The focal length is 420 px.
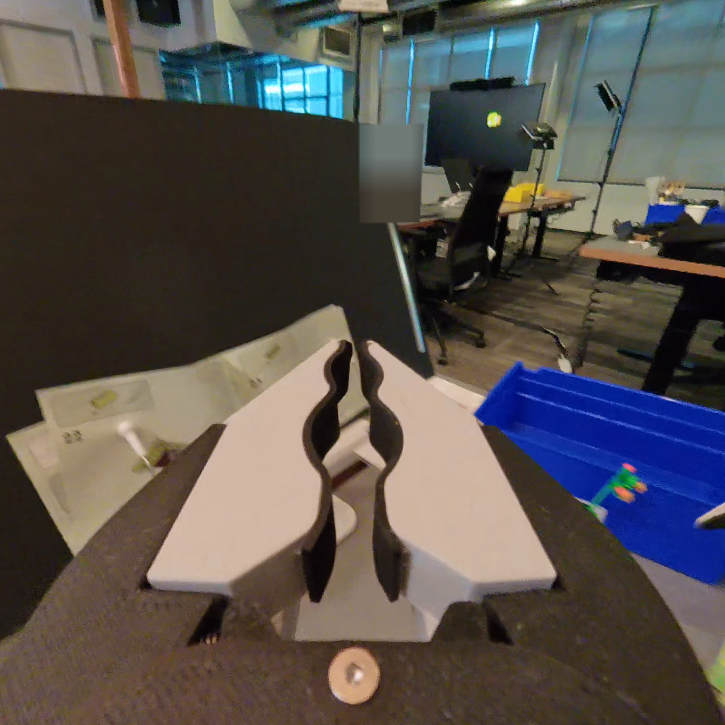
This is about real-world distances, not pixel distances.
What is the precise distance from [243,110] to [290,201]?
0.073 metres

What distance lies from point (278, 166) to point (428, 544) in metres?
0.362

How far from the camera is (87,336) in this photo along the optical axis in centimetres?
26.8

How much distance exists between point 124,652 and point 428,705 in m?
0.040

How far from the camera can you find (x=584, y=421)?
61.8cm

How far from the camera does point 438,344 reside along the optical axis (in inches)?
100.44

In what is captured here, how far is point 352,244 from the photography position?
413 mm

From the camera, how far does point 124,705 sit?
0.148 feet

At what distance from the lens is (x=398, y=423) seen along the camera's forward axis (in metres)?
0.097

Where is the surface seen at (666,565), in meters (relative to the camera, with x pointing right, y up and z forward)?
(0.325, -0.219, 0.437)

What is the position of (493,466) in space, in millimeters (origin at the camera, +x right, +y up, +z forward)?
(27, -21, 84)

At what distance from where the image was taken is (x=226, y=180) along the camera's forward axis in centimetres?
33.4

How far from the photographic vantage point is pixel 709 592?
0.411 meters

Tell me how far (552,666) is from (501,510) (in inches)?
1.08

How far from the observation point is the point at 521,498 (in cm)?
7.7

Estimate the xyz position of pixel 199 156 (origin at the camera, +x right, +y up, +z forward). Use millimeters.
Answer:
(-119, 149, 322)
